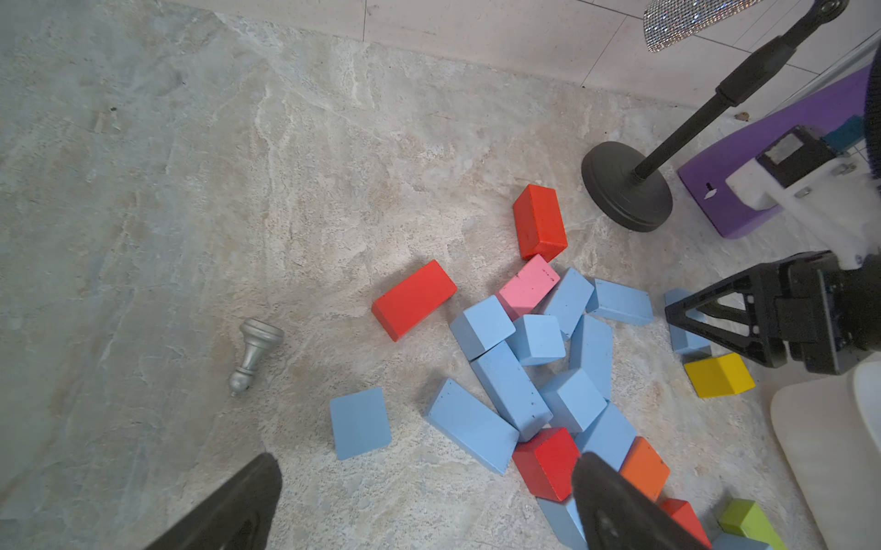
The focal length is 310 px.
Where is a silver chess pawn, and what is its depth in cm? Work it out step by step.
Pixel: (253, 351)
Edges: (251, 382), (263, 322)
Size in the image = √((263 − 251)² + (382 − 322)²) = 61 px
True size ≈ 3.5 cm
Distance = focal length × true size / size in the image = 310 × 3.5 / 61 = 17.8 cm
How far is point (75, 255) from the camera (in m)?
0.18
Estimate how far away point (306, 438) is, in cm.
17.8
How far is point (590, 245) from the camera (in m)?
0.31
